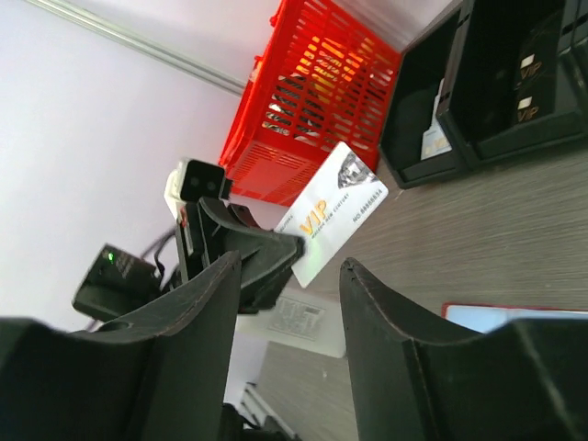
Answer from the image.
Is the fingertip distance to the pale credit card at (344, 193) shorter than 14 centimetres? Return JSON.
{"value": true}

